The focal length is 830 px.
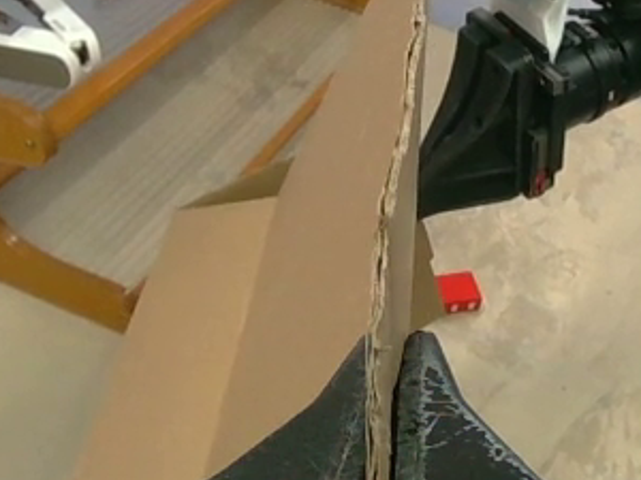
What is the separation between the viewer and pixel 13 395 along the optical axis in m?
0.571

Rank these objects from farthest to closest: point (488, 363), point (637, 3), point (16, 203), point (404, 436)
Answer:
1. point (16, 203)
2. point (488, 363)
3. point (637, 3)
4. point (404, 436)

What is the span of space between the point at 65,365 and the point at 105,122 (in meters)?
0.259

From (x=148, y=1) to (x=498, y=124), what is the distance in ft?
0.995

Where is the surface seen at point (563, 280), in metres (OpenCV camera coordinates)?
(0.196, 0.033, 0.655)

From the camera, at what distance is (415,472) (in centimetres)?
8.4

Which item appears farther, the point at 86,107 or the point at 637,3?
the point at 86,107

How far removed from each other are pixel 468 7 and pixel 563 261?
14.73 inches

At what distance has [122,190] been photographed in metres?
0.707

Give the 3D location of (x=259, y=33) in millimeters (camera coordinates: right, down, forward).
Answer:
(-62, -216, 880)

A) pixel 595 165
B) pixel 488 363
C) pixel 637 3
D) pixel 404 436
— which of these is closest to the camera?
pixel 404 436

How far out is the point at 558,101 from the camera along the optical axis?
447 millimetres

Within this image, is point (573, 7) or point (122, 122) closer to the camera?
point (573, 7)

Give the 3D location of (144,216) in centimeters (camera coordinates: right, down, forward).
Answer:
(-13.7, -1.9, 68.6)

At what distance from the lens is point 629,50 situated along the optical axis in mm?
458

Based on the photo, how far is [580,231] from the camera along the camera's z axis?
69.3cm

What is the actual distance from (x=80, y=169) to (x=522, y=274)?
0.374 meters

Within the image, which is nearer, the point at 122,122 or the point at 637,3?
the point at 637,3

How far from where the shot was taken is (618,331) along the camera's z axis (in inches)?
24.37

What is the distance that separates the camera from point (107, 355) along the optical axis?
0.595m

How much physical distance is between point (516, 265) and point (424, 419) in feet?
1.909

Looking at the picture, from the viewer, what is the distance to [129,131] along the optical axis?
0.759m

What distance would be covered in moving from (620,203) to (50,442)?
1.623 feet
